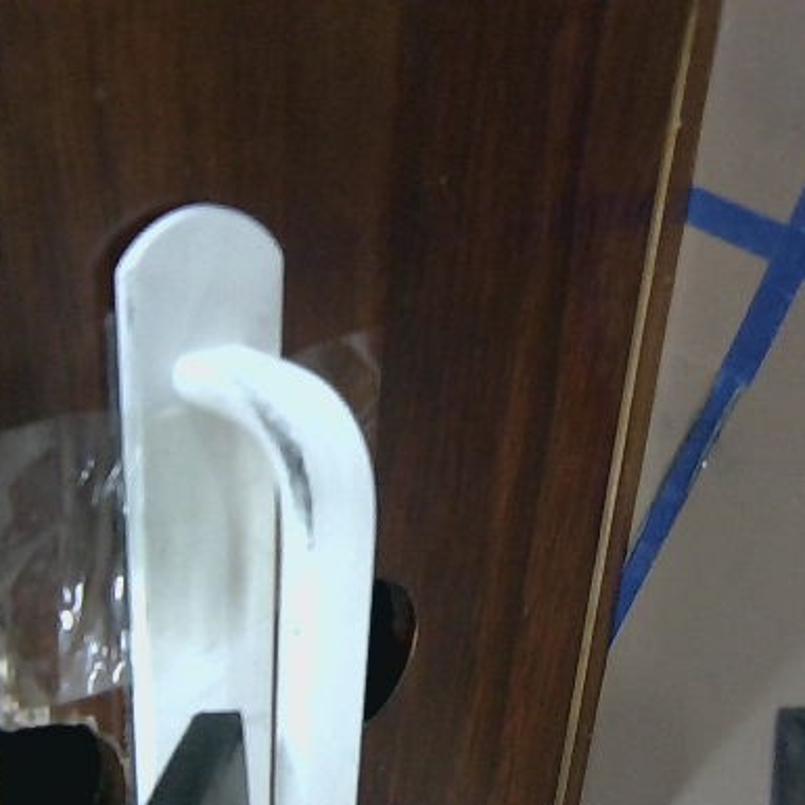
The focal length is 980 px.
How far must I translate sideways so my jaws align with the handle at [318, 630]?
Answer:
left 2.8 centimeters
